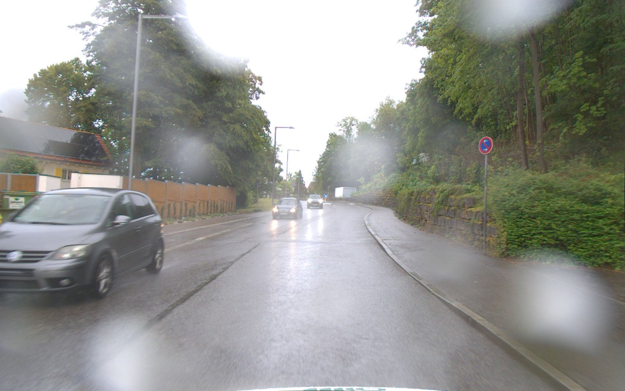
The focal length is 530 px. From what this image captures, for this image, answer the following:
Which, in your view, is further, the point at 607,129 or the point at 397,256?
the point at 607,129

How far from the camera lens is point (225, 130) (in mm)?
37799

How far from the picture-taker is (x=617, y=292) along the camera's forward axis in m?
8.19

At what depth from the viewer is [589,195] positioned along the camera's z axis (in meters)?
11.3

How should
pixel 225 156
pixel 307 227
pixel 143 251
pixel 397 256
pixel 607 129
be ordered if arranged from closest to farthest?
pixel 143 251
pixel 397 256
pixel 607 129
pixel 307 227
pixel 225 156

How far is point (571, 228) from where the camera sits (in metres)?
11.5

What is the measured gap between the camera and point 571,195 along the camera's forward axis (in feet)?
38.2

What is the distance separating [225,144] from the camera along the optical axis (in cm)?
3711

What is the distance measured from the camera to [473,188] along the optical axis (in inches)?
727

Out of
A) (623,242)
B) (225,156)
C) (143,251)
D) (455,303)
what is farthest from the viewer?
(225,156)

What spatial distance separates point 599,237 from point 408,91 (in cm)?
4877

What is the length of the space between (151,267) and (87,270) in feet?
8.53

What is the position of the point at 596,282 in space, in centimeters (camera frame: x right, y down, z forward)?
(478, 148, 902)

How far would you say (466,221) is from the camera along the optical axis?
1668cm

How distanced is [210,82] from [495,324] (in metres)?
34.8

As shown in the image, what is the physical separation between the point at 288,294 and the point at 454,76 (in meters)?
16.2

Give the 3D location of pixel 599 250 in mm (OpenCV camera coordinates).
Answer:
(5975, 1165, 11152)

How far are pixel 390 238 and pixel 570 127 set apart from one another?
7.38 meters

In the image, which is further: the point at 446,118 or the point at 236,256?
the point at 446,118

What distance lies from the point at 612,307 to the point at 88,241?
293 inches

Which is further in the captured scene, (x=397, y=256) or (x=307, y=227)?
(x=307, y=227)

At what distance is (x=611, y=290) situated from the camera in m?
8.34

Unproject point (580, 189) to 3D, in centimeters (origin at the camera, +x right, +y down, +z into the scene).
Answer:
(576, -6, 1153)
